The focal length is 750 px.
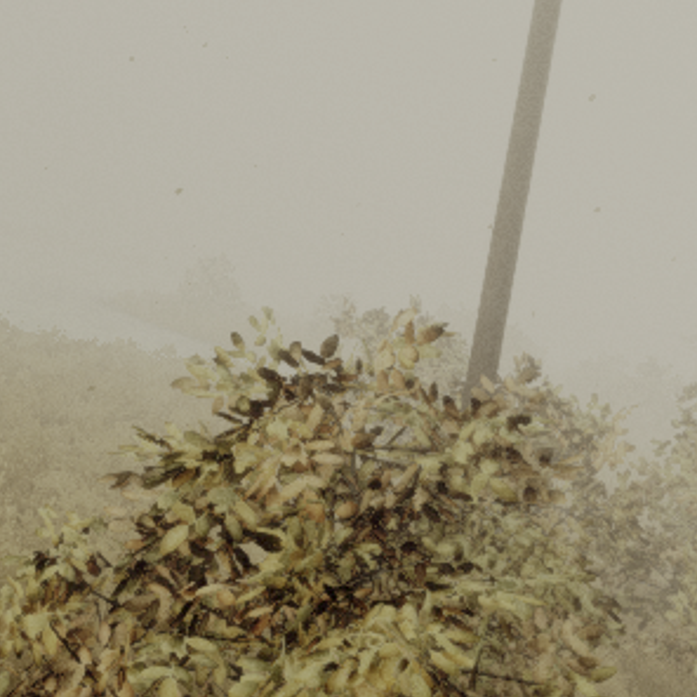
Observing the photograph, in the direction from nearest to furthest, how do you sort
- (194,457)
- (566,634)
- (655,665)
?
1. (194,457)
2. (566,634)
3. (655,665)

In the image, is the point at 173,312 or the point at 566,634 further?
the point at 173,312

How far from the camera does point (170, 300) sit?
3225 cm

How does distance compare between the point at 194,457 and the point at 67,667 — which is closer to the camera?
the point at 194,457

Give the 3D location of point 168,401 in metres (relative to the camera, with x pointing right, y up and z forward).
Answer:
(-3.08, -0.91, 12.53)

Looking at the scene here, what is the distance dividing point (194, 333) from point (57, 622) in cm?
2316

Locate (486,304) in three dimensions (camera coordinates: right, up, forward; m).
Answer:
(1.24, 0.39, 7.07)

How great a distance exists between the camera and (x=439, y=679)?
12.2 ft

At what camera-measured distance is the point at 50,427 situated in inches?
395

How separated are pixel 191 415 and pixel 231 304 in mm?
21175

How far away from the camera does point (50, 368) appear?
13.1m

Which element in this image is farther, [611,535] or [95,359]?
[95,359]

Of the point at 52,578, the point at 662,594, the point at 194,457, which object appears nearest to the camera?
the point at 194,457

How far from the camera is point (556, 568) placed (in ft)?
14.6

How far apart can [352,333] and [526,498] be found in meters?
8.81

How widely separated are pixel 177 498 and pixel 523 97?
223 inches

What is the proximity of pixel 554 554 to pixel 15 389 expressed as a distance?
8.29 meters

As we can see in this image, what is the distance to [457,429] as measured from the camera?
3.76 meters

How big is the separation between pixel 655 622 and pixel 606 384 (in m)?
28.7

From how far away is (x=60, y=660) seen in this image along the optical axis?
340cm

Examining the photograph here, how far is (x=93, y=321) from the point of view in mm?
24374
